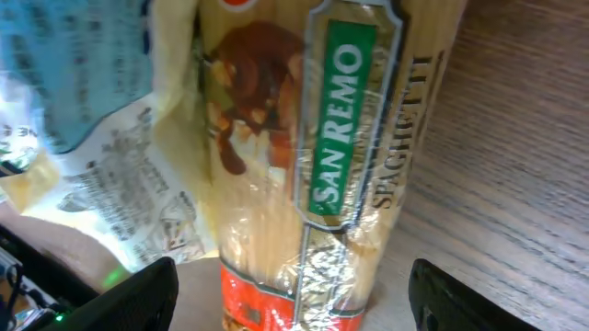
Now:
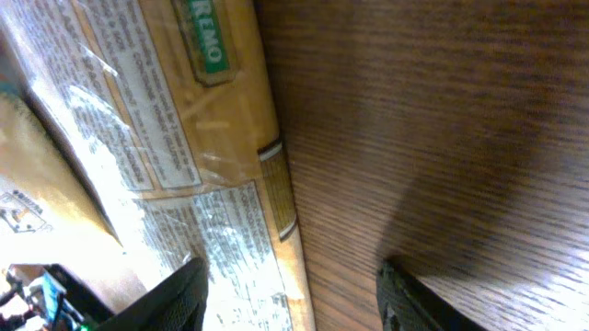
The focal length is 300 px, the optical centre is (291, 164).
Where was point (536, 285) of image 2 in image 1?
out of view
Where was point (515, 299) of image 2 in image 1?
out of view
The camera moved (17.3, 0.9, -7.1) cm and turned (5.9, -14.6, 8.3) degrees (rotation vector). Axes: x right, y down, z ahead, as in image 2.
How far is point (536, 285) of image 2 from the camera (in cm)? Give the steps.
Match in image 1: out of view, so can't triangulate
Depth ≈ 7.3 cm
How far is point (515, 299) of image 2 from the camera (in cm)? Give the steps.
Match in image 1: out of view, so can't triangulate
Depth ≈ 7.7 cm
